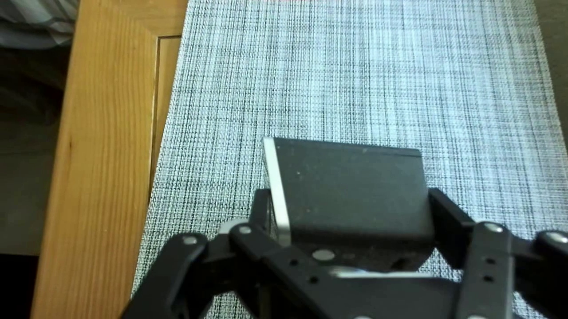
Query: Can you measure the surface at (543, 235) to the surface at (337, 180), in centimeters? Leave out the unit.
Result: 7.7
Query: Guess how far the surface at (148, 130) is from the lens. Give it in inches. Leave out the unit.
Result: 10.5
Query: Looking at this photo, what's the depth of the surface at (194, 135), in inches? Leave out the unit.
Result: 10.5
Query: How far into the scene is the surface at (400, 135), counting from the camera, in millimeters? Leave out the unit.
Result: 266
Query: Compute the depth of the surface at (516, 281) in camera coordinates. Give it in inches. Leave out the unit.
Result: 4.5
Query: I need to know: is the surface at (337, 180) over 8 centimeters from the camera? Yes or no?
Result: Yes
